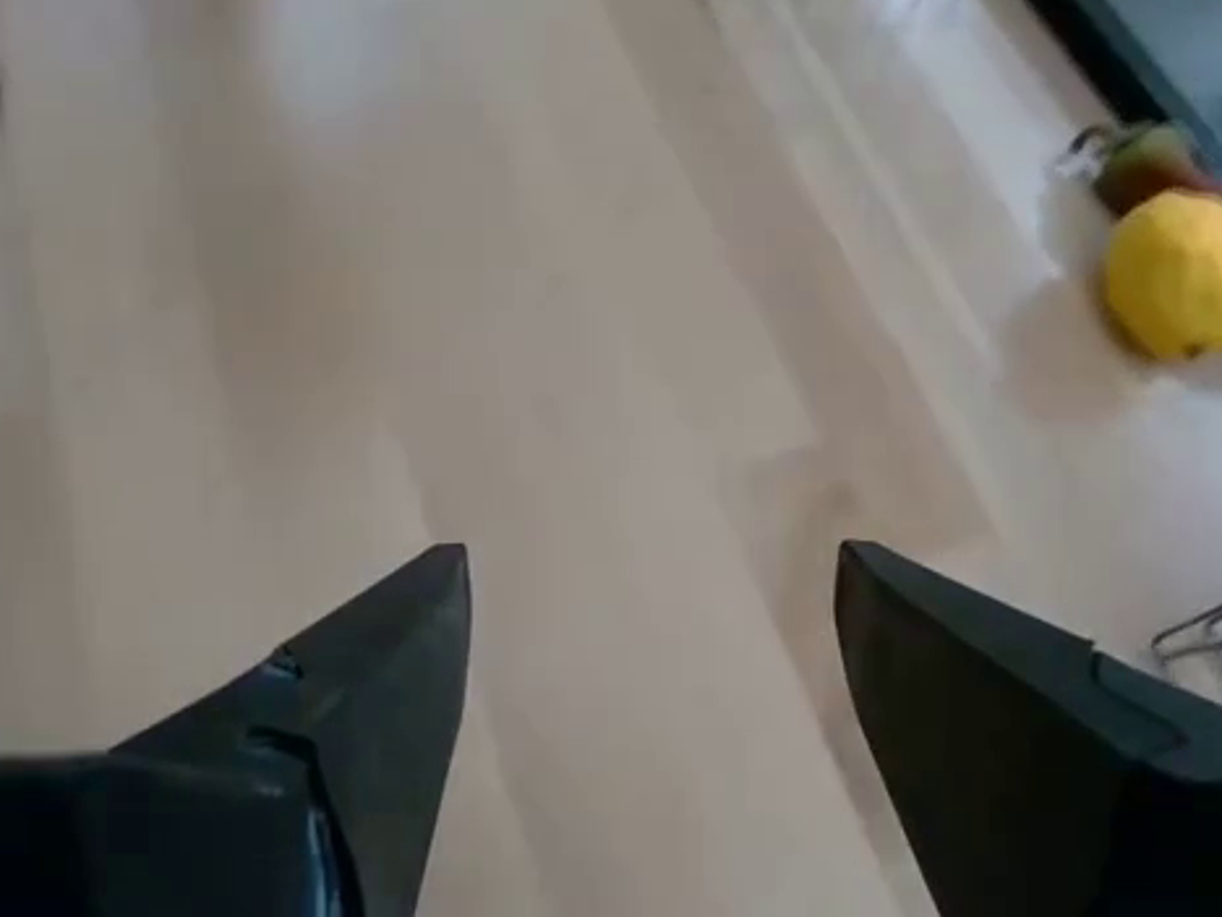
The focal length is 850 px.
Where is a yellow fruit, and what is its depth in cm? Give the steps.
Location: (1189, 278)
Edge pixels: (1188, 194), (1188, 356)
Span in pixels = 356 − 194 = 162 px
True span ≈ 6.4 cm
Distance = focal length × true span ÷ span in pixels = 850 × 6.4 ÷ 162 = 33.6 cm
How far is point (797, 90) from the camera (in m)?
0.37
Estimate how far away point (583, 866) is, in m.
0.22
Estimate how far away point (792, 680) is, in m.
0.25
